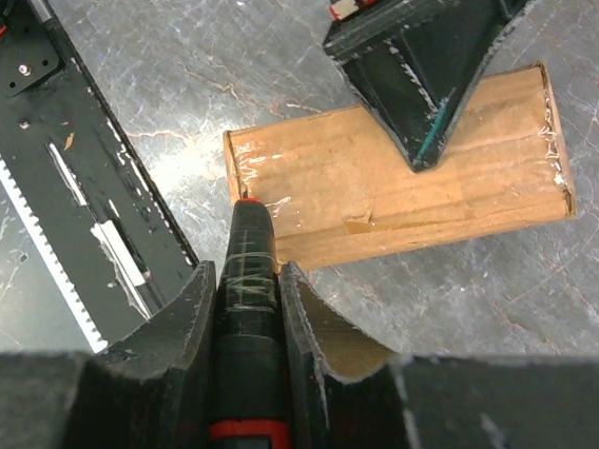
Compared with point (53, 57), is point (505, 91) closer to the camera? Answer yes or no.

Yes

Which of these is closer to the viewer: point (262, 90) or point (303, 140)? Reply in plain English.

Of point (262, 90) and point (303, 140), the shallower in depth is point (303, 140).

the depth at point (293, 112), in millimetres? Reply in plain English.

The distance from the camera to point (293, 112) comes out to 427 millimetres.

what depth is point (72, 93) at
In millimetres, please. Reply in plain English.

Judging by eye, point (72, 93) is 428 millimetres from the camera.

